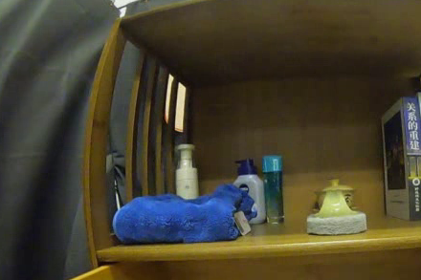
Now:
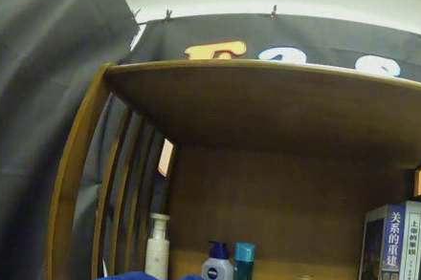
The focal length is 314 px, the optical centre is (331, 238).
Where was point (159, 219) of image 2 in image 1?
[184, 149]
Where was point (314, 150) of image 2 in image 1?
[321, 69]
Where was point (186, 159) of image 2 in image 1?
[200, 99]
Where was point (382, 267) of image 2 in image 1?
[406, 152]
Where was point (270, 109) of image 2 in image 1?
[276, 31]
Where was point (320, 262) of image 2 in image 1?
[345, 168]
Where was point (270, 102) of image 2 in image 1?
[275, 24]
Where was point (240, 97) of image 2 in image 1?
[248, 23]
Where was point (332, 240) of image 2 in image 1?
[353, 149]
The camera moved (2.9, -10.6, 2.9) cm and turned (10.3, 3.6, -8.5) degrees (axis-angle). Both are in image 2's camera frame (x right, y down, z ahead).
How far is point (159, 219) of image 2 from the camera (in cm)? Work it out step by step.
In image 1: (184, 149)
Lens distortion: too large to triangulate
Estimated depth ≈ 55.1 cm
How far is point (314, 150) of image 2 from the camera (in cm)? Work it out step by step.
In image 1: (321, 69)
Lens distortion: too large to triangulate
Estimated depth ≈ 64.0 cm
